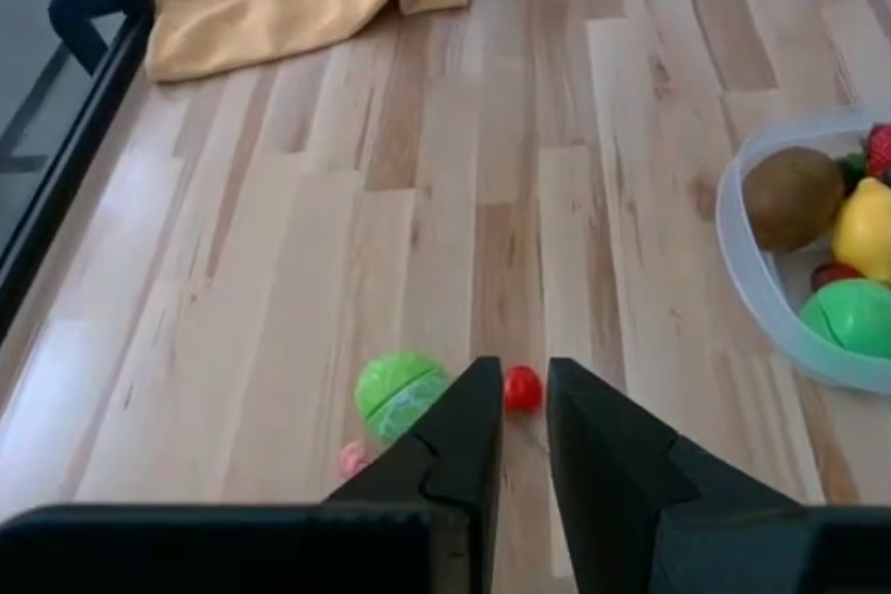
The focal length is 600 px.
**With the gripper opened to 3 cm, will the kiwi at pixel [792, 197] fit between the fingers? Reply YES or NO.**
NO

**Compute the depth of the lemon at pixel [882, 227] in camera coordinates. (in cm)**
Approximately 30.3 cm

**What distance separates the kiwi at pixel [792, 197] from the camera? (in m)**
Approximately 0.317 m

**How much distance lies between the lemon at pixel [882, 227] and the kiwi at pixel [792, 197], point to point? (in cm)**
Approximately 4.5 cm

